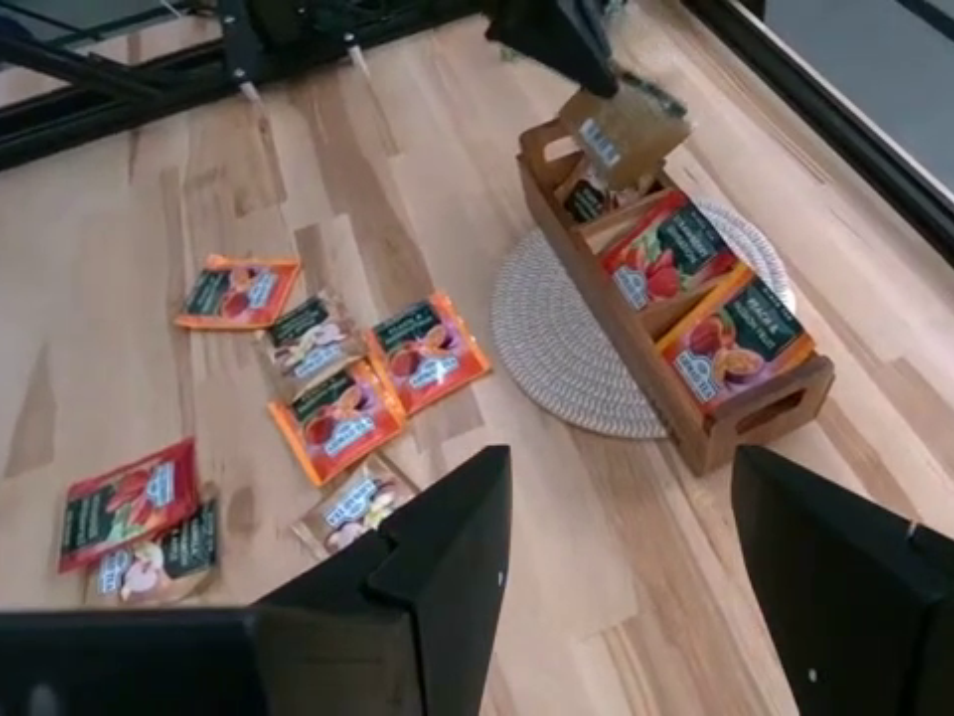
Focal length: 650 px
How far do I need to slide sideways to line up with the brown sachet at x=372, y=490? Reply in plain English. From here, 12.8 centimetres left.
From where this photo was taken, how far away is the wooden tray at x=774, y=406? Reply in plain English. It's roughly 32.8 centimetres from the lens.
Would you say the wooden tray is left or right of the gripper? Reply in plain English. It's right for the wooden tray.
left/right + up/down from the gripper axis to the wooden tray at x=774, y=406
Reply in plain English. You'd move 9.2 centimetres right and 8.3 centimetres down.
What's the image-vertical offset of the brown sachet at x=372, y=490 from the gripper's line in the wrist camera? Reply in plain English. Go 14.8 centimetres down.
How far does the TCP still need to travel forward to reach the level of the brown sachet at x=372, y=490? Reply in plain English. Looks like 22.8 centimetres.
